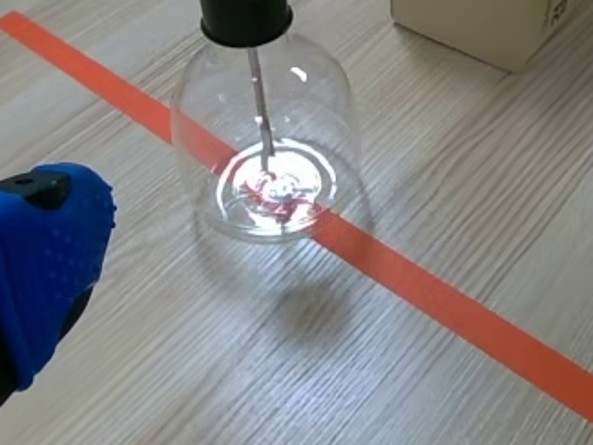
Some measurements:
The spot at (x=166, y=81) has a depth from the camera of 18.2 in.
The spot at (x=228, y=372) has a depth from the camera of 13.2 in.
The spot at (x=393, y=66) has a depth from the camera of 17.7 in.
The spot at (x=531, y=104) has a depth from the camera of 16.4 in.
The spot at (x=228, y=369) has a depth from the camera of 13.3 in.
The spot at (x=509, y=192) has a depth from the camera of 14.9 in.
